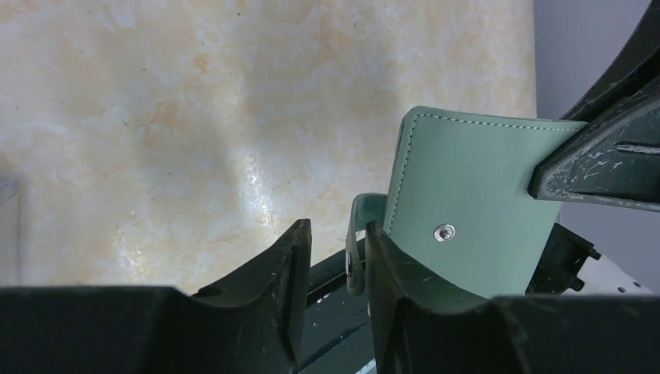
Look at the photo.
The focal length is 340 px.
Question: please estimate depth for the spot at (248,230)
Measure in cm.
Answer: 30.2 cm

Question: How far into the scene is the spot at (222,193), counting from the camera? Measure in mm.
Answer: 284 mm

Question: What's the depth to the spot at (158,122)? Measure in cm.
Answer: 24.9 cm

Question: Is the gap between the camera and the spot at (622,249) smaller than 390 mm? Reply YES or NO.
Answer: NO

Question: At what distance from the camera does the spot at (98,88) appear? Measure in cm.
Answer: 22.6 cm

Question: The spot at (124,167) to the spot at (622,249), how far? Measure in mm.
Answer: 767 mm

